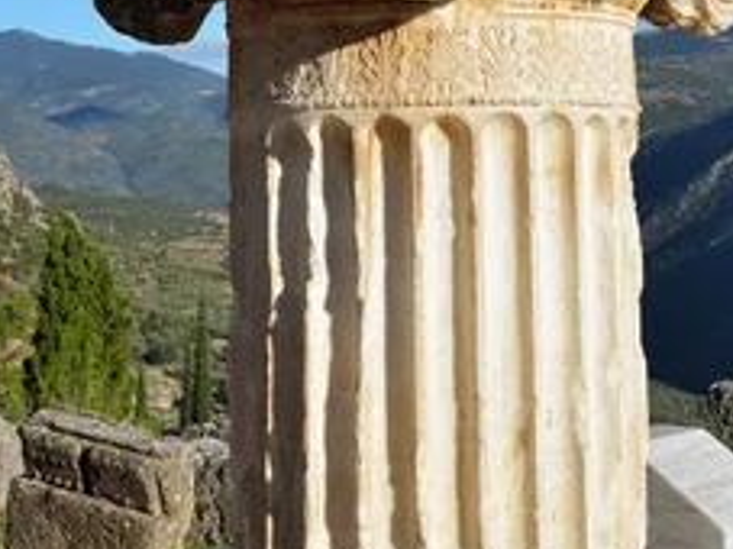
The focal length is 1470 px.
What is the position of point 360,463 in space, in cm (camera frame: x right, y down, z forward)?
(-1, 34, 272)

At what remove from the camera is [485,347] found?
2680 mm

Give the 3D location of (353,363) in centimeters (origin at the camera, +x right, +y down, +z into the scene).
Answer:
(-2, 16, 271)

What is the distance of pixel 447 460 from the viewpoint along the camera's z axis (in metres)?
2.72

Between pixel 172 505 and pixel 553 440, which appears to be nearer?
pixel 553 440

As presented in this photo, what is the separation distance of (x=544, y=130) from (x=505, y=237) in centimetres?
21

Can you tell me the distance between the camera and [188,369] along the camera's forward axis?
92.0 ft

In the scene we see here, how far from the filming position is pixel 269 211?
110 inches

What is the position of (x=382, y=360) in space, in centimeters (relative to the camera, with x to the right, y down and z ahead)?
(3, 15, 270)

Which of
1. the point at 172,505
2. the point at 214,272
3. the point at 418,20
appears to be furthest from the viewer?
the point at 214,272

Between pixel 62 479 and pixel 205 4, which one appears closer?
pixel 205 4

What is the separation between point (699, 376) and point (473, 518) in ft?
217

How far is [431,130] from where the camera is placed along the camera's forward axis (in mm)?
2673

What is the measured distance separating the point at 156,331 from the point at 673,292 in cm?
3505

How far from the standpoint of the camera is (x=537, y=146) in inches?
107

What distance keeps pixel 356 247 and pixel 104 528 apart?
6652mm

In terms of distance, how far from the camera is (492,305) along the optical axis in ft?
8.84

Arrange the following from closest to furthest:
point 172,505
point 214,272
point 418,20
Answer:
point 418,20, point 172,505, point 214,272

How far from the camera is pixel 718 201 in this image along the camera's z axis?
80.7 m

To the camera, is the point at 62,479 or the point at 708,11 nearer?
the point at 708,11

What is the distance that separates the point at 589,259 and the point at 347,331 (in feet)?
1.57

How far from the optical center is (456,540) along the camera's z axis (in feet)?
9.03

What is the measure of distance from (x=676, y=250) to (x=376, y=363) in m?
78.6
